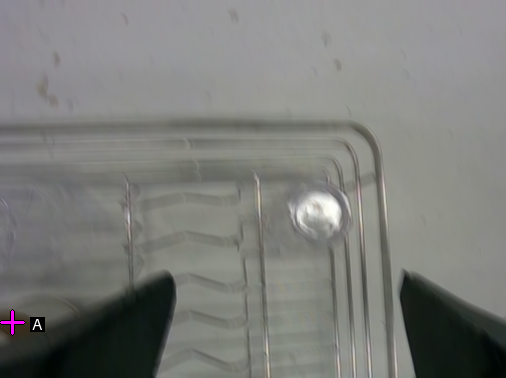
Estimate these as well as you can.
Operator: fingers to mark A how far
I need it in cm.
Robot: 20.7 centimeters.
